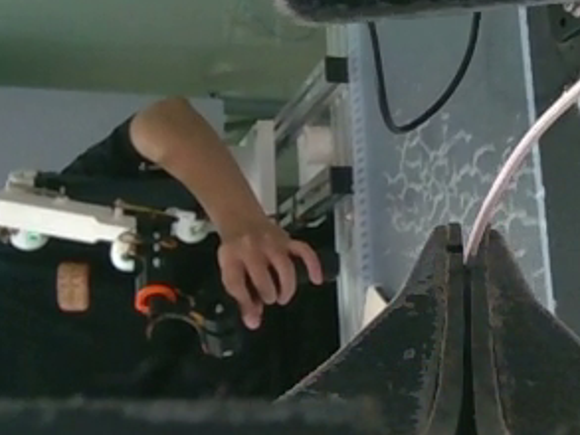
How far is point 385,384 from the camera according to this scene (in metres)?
0.082

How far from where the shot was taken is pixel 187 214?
45.38 inches

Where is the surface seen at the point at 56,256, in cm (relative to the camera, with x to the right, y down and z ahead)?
(-30.5, 4.9, 125.5)

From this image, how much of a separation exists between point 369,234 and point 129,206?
403 mm

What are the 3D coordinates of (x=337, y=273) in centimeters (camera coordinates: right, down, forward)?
(5.9, 6.5, 101.4)

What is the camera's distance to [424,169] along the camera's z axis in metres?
0.715

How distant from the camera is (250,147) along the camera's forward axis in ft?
3.903

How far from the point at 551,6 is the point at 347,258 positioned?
471 mm

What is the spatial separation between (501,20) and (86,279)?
80.8 centimetres

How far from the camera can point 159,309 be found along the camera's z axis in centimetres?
118.1

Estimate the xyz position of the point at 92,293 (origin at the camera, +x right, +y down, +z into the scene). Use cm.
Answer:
(-25.3, 9.8, 123.2)

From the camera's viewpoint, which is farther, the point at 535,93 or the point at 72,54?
the point at 72,54

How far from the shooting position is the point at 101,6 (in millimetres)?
2199

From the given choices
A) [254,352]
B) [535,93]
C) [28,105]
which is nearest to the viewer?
[535,93]

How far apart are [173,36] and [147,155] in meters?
1.247

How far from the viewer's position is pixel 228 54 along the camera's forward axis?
2.468 metres

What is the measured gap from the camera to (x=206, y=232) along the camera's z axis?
115.2 centimetres

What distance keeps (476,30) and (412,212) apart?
0.195 meters

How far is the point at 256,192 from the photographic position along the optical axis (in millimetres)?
1167

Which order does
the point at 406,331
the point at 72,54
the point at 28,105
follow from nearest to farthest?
the point at 406,331 → the point at 28,105 → the point at 72,54

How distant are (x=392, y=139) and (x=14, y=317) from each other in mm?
660

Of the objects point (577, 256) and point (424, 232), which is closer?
point (577, 256)
